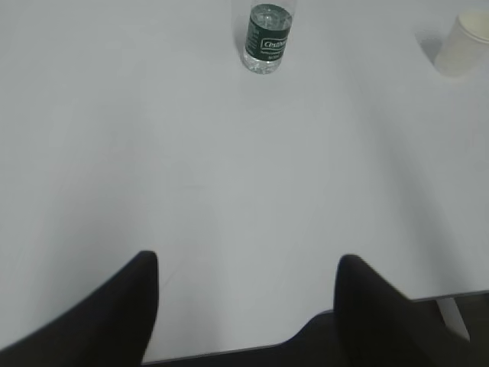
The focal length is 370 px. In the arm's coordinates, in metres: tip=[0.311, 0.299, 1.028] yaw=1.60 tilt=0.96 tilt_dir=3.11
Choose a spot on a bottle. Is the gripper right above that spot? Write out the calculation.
Bottle: at (270, 17)
Going straight down, the gripper lands: below the picture
Gap right in the picture ≈ 0.046 m
Gap up in the picture ≈ 0.403 m
Picture right, in the arm's axes = (cos(yaw), sin(yaw)) = (cos(1.60), sin(1.60)) = (-0.029, 1.000)
Picture up, in the arm's axes = (-sin(yaw), cos(yaw)) = (-1.000, -0.029)
Move = gap right · picture right + gap up · picture up = 0.046 · (-0.029, 1.000) + 0.403 · (-1.000, -0.029) = (-0.404, 0.034) m
Goal = tip + move = (0.311, 0.299) + (-0.404, 0.034) = (-0.093, 0.333) m
Length of the move = √((-0.404)² + 0.034²) = 0.405 m
Lined up (within 0.02 m)? 0.405 ≥ 0.02, so no
